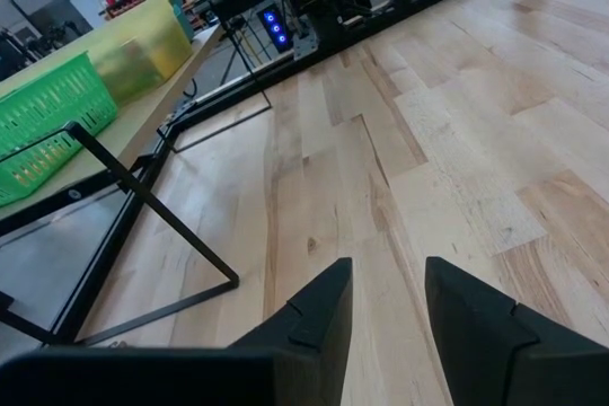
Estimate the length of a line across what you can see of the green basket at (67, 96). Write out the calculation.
True span ~ 5.9 cm
Edge pixels: (17, 89), (60, 166)
Apparent span = sqrt((60 - 17)**2 + (166 - 89)**2) = 88 px
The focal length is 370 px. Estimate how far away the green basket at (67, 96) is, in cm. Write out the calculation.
Depth = focal length * true span / apparent span = 370 * 5.9 / 88 = 24.8 cm
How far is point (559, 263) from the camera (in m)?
0.222
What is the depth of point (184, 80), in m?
0.375
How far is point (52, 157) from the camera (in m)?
0.264
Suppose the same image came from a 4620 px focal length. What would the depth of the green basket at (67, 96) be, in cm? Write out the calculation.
Depth = focal length * true span / apparent span = 4620 * 5.9 / 88 = 309.8 cm
